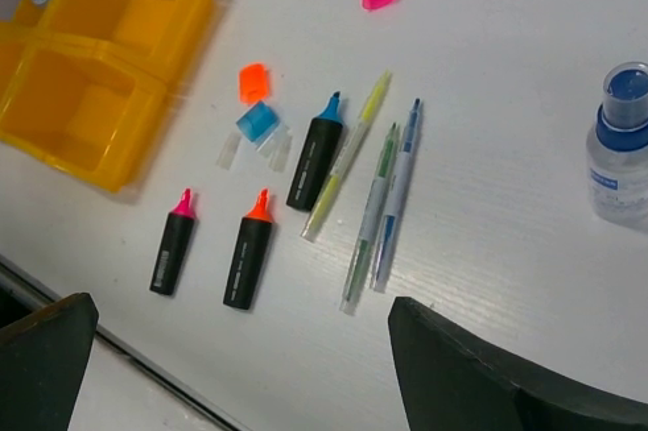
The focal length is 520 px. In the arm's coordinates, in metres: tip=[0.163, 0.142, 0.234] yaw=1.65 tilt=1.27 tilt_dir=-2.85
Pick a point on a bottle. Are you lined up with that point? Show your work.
Bottle: pixel (627, 137)
Going straight down, the gripper lands at: (446, 369)
Error right in the picture ≈ 0.109 m
Error up in the picture ≈ 0.081 m
Picture right, in the arm's axes = (cos(yaw), sin(yaw)) = (cos(1.65), sin(1.65)) = (-0.079, 0.997)
Picture up, in the arm's axes = (-sin(yaw), cos(yaw)) = (-0.997, -0.079)
Move = error right × picture right + error up × picture up = 0.109 × (-0.079, 0.997) + 0.081 × (-0.997, -0.079) = (-0.089, 0.102) m
Target = tip + move = (0.163, 0.142) + (-0.089, 0.102) = (0.074, 0.244) m
Distance to move = √((-0.089)² + 0.102²) = 0.135 m
Lined up (within 0.02 m)? 0.135 ≥ 0.02, so no
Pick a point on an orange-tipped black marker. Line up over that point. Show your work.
Orange-tipped black marker: pixel (255, 229)
Going straight down, the gripper lands at: (446, 369)
Error right in the picture ≈ -0.133 m
Error up in the picture ≈ 0.113 m
Picture right, in the arm's axes = (cos(yaw), sin(yaw)) = (cos(1.65), sin(1.65)) = (-0.079, 0.997)
Picture up, in the arm's axes = (-sin(yaw), cos(yaw)) = (-0.997, -0.079)
Move = error right × picture right + error up × picture up = -0.133 × (-0.079, 0.997) + 0.113 × (-0.997, -0.079) = (-0.102, -0.142) m
Target = tip + move = (0.163, 0.142) + (-0.102, -0.142) = (0.061, 0.000) m
Distance to move = √((-0.102)² + (-0.142)²) = 0.175 m
Lined up already (within 0.02 m)? 0.175 ≥ 0.02, so no
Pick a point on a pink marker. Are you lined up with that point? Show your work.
Pink marker: pixel (182, 218)
Going straight down, the gripper lands at: (446, 369)
Error right in the picture ≈ -0.212 m
Error up in the picture ≈ 0.140 m
Picture right, in the arm's axes = (cos(yaw), sin(yaw)) = (cos(1.65), sin(1.65)) = (-0.079, 0.997)
Picture up, in the arm's axes = (-sin(yaw), cos(yaw)) = (-0.997, -0.079)
Move = error right × picture right + error up × picture up = -0.212 × (-0.079, 0.997) + 0.140 × (-0.997, -0.079) = (-0.123, -0.222) m
Target = tip + move = (0.163, 0.142) + (-0.123, -0.222) = (0.040, -0.080) m
Distance to move = √((-0.123)² + (-0.222)²) = 0.254 m
Lined up (within 0.02 m)? 0.254 ≥ 0.02, so no
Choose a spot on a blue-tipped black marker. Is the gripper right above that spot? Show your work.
Blue-tipped black marker: pixel (325, 128)
Going straight down, the gripper lands at: (446, 369)
Error right in the picture ≈ -0.068 m
Error up in the picture ≈ 0.184 m
Picture right, in the arm's axes = (cos(yaw), sin(yaw)) = (cos(1.65), sin(1.65)) = (-0.079, 0.997)
Picture up, in the arm's axes = (-sin(yaw), cos(yaw)) = (-0.997, -0.079)
Move = error right × picture right + error up × picture up = -0.068 × (-0.079, 0.997) + 0.184 × (-0.997, -0.079) = (-0.178, -0.082) m
Target = tip + move = (0.163, 0.142) + (-0.178, -0.082) = (-0.015, 0.060) m
Distance to move = √((-0.178)² + (-0.082)²) = 0.196 m
Lined up (within 0.02 m)? 0.196 ≥ 0.02, so no
